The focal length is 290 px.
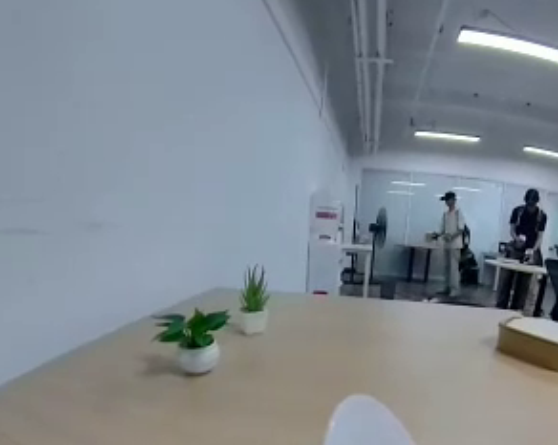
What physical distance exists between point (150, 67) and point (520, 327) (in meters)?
1.046

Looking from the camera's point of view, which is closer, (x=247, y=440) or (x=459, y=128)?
(x=247, y=440)

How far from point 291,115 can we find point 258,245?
1.025 m

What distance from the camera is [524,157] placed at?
4.268 m

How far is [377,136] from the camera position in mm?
4815

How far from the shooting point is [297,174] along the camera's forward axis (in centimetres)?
223.3

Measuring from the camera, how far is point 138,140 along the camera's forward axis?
722 mm

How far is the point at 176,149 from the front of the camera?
0.878m

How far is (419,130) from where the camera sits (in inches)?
190.25

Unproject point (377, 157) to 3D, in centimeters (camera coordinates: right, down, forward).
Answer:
(168.4, -119.8, 503.7)

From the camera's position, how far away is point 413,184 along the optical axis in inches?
188.05

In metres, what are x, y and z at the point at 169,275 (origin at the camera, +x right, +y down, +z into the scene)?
(-0.320, 0.142, 0.816)

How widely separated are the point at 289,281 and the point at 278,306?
1389 mm

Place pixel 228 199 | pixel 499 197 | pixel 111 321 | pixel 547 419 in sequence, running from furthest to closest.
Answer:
pixel 499 197 → pixel 228 199 → pixel 111 321 → pixel 547 419

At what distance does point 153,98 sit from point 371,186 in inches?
183.04

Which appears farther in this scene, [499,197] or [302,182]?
[499,197]

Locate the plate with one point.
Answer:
(362,426)

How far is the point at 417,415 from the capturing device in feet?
0.832
